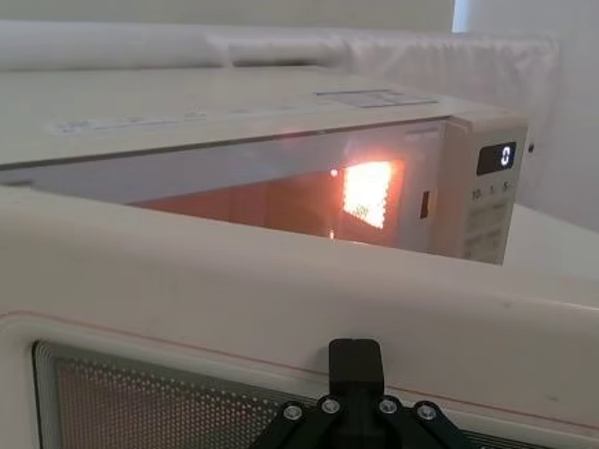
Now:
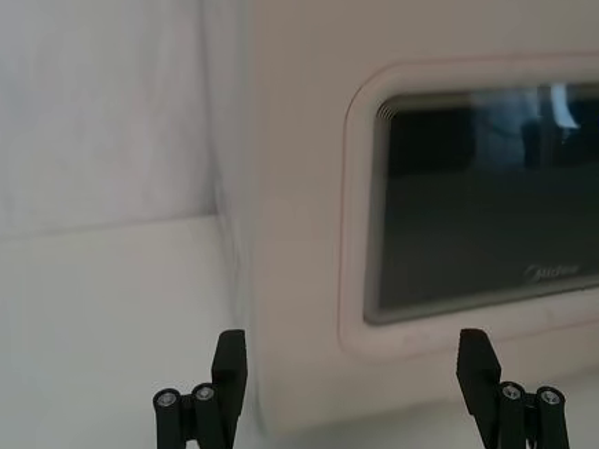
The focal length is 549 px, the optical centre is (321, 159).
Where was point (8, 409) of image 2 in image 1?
out of view
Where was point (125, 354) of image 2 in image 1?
out of view
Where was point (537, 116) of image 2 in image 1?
hidden
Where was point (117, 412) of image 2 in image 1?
out of view
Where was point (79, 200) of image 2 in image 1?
out of view
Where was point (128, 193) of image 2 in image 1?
out of view
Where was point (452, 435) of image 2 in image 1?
out of view
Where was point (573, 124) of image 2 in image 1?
hidden
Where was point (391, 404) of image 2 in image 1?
out of view
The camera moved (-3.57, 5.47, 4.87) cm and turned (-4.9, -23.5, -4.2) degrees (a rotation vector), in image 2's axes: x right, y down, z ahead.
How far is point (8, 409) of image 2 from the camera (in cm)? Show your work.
Same point in image 1: out of view, so can't triangulate
Depth ≈ 32.9 cm
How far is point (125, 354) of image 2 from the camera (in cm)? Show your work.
Same point in image 1: out of view, so can't triangulate
Depth ≈ 37.5 cm
